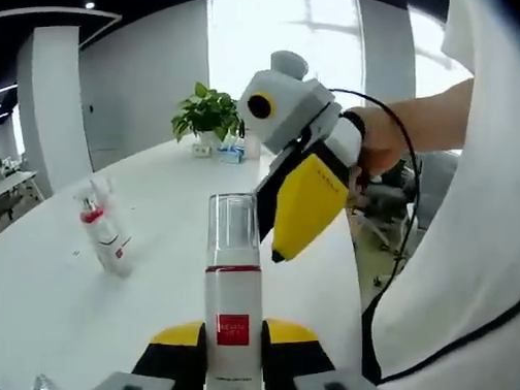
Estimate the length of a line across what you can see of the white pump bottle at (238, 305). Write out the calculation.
True size: about 2.7 cm
Opposite edges: (205, 305), (261, 305)
Apparent size = 261 - 205 = 56 px
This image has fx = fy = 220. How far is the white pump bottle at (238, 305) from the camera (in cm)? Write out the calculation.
Depth = focal length * true size / apparent size = 220 * 2.7 / 56 = 10.6 cm
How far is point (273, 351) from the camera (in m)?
0.07
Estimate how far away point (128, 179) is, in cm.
84.3
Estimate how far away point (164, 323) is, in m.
0.29
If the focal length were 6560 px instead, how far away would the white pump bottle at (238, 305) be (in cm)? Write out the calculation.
Depth = focal length * true size / apparent size = 6560 * 2.7 / 56 = 316.3 cm
